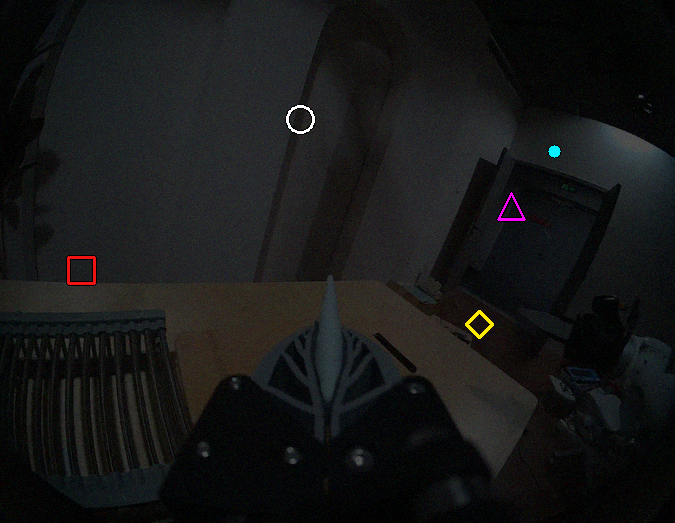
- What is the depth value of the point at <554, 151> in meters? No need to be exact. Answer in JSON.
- {"result_m": 3.0}
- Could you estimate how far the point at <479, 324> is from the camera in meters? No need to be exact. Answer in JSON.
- {"result_m": 2.9}
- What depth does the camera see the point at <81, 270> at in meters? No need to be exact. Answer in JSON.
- {"result_m": 1.2}
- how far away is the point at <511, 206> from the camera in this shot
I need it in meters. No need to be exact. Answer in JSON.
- {"result_m": 5.1}
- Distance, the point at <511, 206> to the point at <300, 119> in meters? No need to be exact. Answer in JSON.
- {"result_m": 5.3}
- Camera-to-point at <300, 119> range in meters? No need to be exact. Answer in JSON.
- {"result_m": 1.6}
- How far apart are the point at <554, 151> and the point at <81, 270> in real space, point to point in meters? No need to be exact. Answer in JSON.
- {"result_m": 5.1}
